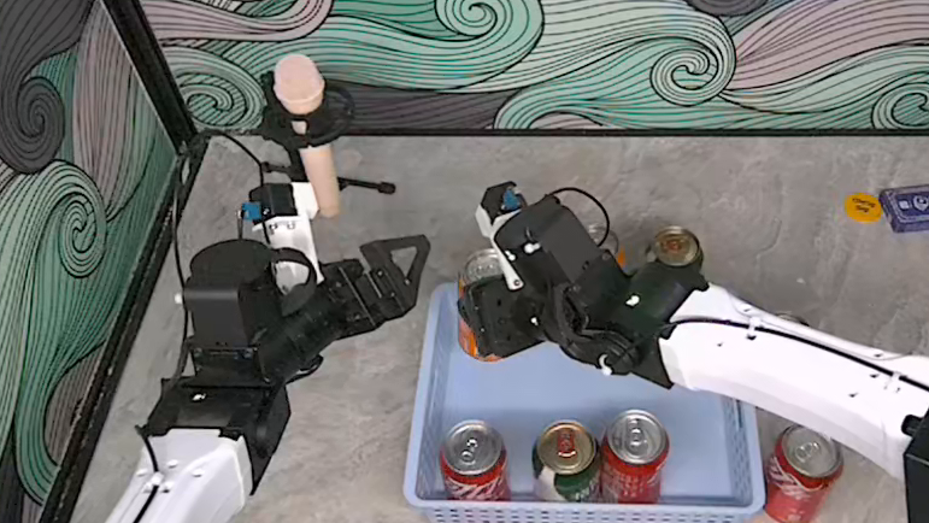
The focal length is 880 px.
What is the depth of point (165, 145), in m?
1.246
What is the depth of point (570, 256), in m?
0.657
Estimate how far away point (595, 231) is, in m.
1.129
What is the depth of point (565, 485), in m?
0.809
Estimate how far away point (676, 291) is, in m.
0.636
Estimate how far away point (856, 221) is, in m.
1.152
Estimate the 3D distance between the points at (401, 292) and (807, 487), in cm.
41.4
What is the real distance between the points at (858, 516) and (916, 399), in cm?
43.9
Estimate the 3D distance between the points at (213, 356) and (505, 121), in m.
0.691
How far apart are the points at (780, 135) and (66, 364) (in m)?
0.950
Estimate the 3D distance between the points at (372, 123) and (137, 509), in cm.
80.0
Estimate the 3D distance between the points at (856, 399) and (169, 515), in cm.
41.0
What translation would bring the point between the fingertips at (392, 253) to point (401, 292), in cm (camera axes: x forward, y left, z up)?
-9.3, -2.6, -2.7
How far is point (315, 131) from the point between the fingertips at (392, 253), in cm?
18.7
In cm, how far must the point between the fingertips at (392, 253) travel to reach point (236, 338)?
22.1
